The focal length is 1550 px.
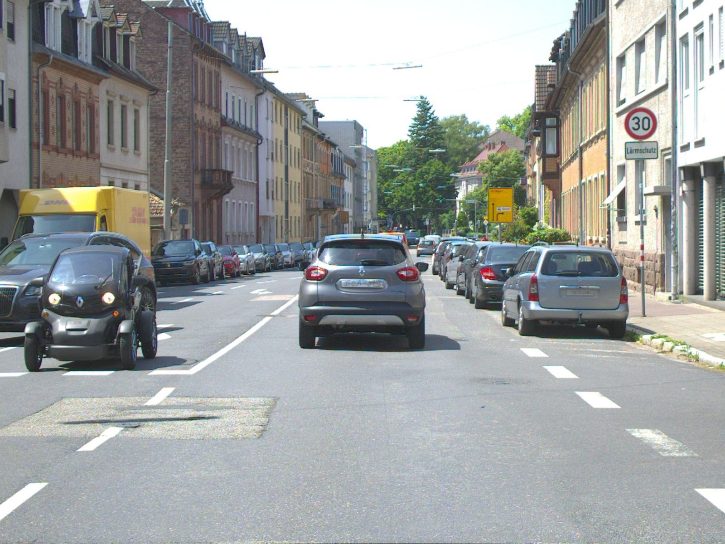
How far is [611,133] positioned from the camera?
48.6m

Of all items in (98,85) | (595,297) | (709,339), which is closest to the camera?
(709,339)

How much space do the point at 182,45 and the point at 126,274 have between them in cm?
6230

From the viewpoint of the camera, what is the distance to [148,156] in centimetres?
6691

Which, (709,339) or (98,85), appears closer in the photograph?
(709,339)

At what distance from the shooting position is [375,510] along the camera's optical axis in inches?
351

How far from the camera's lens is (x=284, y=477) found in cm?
988

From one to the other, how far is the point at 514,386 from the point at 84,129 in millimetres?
42356

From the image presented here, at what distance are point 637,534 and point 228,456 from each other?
12.0 feet

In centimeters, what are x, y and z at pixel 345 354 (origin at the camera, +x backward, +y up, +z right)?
(-2025, -107, -23)

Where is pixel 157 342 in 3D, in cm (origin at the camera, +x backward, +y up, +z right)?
(-1949, -88, -257)

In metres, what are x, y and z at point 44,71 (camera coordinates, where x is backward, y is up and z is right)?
(-51.15, 6.53, -10.45)

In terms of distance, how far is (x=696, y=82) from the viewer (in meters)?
32.6

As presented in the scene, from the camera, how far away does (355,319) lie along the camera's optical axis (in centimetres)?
2048

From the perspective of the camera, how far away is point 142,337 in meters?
17.8

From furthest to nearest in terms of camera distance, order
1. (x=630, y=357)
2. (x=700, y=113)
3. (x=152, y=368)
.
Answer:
(x=700, y=113) > (x=630, y=357) > (x=152, y=368)

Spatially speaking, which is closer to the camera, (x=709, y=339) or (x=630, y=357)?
(x=630, y=357)

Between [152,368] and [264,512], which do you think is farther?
[152,368]

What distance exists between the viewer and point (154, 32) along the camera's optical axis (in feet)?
222

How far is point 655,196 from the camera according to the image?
39.6m

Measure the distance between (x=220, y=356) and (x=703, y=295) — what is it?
16.0 meters

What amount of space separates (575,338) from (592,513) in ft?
50.8

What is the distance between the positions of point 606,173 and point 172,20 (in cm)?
3458
